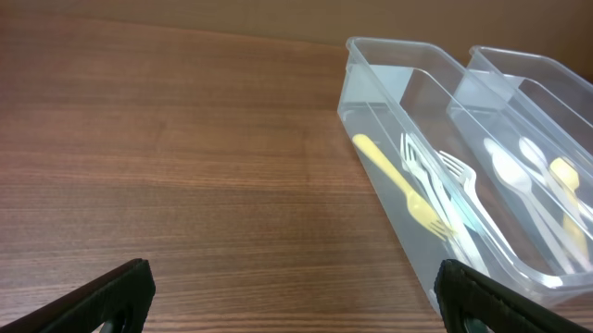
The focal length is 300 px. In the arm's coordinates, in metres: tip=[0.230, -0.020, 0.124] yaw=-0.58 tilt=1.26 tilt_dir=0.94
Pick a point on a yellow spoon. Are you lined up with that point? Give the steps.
Yellow spoon: pixel (562, 171)
Going straight down, the gripper lands: below the image
Gap right in the image ≈ 0.349 m
Gap up in the image ≈ 0.215 m
Image right, in the arm's axes = (cos(yaw), sin(yaw)) = (cos(-0.58), sin(-0.58)) = (0.836, -0.548)
Image up, in the arm's axes = (-sin(yaw), cos(yaw)) = (0.548, 0.836)
Move = gap right × image right + gap up × image up = 0.349 × (0.836, -0.548) + 0.215 × (0.548, 0.836) = (0.410, -0.012) m
Goal = tip + move = (0.230, -0.020) + (0.410, -0.012) = (0.640, -0.032) m
Distance to move = √(0.410² + (-0.012)²) = 0.410 m
Lined up (within 0.02 m)? 0.410 ≥ 0.02, so no
